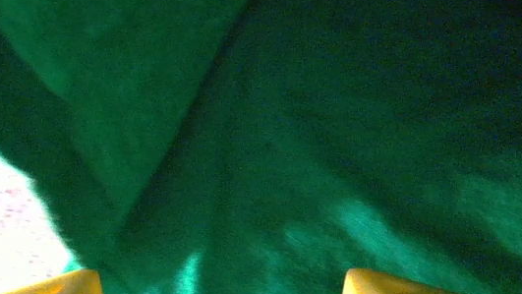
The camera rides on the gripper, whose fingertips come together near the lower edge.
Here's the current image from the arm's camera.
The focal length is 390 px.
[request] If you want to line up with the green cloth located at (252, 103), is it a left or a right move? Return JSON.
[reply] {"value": "right"}
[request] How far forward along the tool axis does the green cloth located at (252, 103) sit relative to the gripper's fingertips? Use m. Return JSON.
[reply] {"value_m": 0.104}
